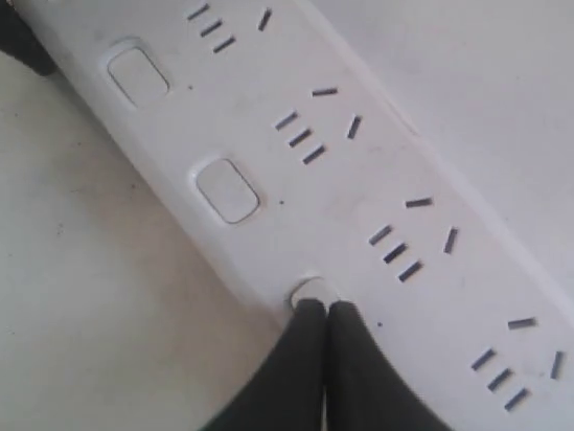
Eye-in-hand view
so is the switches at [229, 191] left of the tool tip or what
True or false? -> True
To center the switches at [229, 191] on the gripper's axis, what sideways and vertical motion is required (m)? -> Left by 0.027 metres / up by 0.032 metres
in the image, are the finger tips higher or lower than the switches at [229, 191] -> Lower
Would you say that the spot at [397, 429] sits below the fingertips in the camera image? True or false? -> True
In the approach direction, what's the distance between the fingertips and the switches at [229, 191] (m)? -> 0.034 metres
